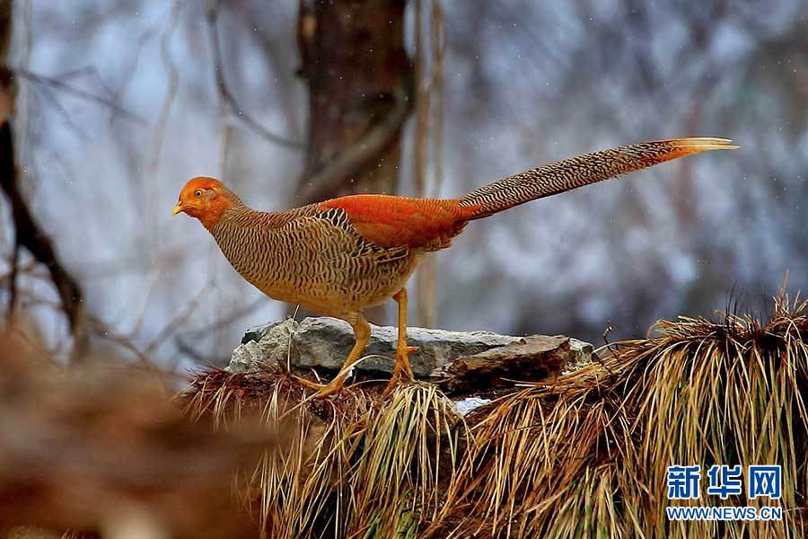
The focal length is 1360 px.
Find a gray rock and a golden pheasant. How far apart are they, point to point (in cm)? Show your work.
Gray rock: at (378, 349), depth ≈ 193.3 cm
Golden pheasant: at (384, 236), depth ≈ 177.0 cm
Gap across the image ≈ 15.8 cm
Depth gap = 193.3 - 177.0 = 16.3 cm
Total distance = sqrt(gap across the image^2 + depth gap^2) = sqrt(15.8^2 + 16.3^2) = 22.7 cm
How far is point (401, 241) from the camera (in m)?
1.780
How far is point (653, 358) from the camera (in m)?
1.675
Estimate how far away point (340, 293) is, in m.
1.752
